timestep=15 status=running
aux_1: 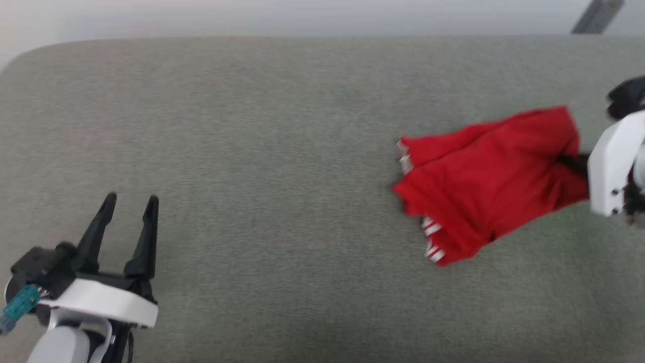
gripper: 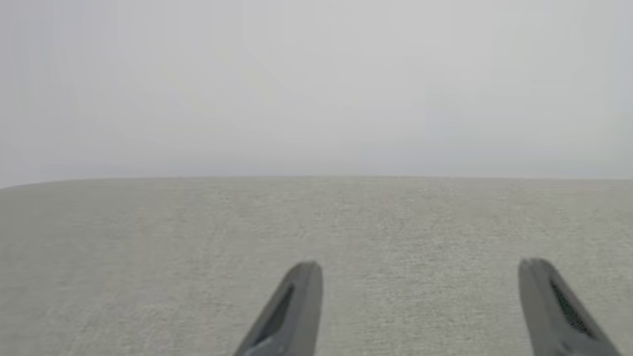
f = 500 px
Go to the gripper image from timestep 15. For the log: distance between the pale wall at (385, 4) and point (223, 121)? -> 215 mm.
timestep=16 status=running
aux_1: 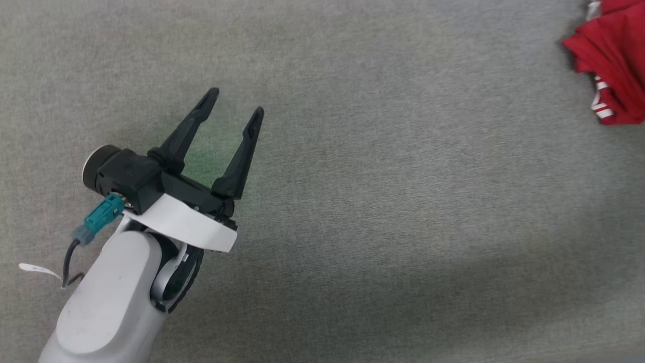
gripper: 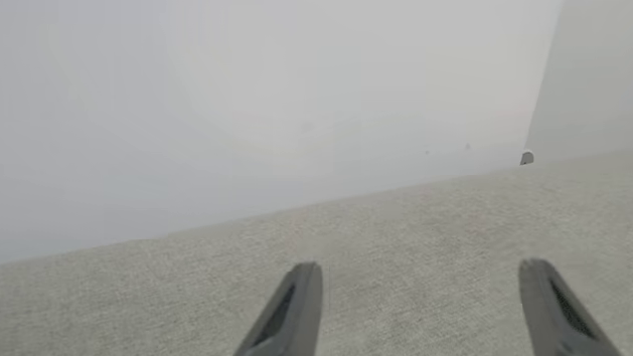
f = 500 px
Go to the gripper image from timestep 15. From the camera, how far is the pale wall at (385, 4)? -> 512 mm.
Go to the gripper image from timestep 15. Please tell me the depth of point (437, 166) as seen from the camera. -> 591 mm.
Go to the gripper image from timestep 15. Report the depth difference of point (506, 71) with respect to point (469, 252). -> 225 mm.
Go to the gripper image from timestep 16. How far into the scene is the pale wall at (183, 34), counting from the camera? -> 422 mm.
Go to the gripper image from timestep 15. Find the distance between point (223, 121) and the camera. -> 574 mm.
